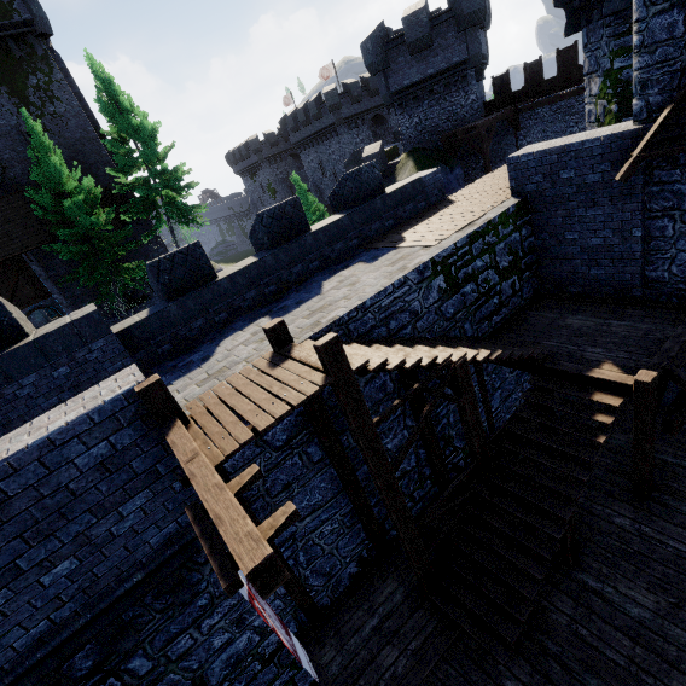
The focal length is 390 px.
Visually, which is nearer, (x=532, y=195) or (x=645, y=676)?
(x=645, y=676)

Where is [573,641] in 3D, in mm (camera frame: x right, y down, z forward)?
(4114, 5350, 6675)

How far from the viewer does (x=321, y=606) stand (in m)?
8.60

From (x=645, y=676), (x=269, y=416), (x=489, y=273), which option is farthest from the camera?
(x=489, y=273)

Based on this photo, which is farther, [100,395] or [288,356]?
[288,356]

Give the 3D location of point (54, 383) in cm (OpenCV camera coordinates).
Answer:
(-576, 82, 769)

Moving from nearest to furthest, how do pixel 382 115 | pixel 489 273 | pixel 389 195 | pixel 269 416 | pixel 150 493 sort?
pixel 269 416 → pixel 150 493 → pixel 489 273 → pixel 389 195 → pixel 382 115

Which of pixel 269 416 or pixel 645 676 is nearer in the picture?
pixel 269 416

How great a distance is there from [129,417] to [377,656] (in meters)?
6.81

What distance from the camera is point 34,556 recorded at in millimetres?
4850

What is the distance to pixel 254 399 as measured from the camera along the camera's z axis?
217 inches

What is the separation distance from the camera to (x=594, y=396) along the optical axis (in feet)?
24.8

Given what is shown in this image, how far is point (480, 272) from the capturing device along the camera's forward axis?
9714 mm

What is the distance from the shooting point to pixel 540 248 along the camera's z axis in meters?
10.8

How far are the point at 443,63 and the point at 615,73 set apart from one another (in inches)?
562

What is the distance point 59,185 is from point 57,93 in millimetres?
8824

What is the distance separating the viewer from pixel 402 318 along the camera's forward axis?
334 inches

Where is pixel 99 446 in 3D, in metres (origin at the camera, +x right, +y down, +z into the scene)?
(-3.23, 1.38, 5.08)

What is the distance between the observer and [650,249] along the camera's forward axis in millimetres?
8909

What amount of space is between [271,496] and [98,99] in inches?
1011

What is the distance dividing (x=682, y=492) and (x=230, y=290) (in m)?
11.3

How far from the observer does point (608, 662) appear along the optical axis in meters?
6.27

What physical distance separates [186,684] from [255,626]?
146 cm
